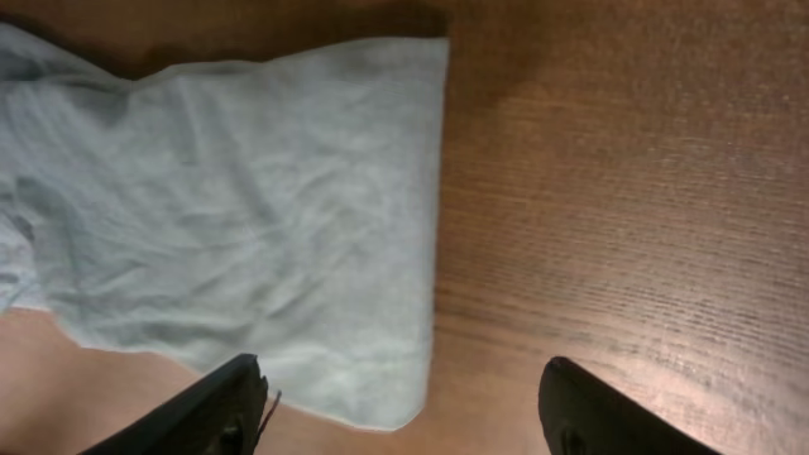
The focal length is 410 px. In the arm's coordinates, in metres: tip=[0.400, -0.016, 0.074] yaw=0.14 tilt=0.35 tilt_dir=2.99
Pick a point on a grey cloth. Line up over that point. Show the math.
Grey cloth: at (220, 185)
Spot straight below the gripper: (469, 246)
Offset right in the image ≈ -0.101 m
Offset up in the image ≈ 0.024 m
Image right, in the arm's axes = (cos(yaw), sin(yaw)) = (cos(0.14), sin(0.14)) = (0.990, 0.140)
Image up, in the arm's axes = (-sin(yaw), cos(yaw)) = (-0.140, 0.990)
Move = offset right * image right + offset up * image up = -0.101 * (0.990, 0.140) + 0.024 * (-0.140, 0.990) = (-0.103, 0.010) m
New position = tip + move = (0.400, -0.016) + (-0.103, 0.010) = (0.297, -0.006) m
Length of the move = sqrt((-0.103)^2 + 0.010^2) = 0.103 m
Lined up to begin with (within 0.02 m)? 0.103 >= 0.02, so no
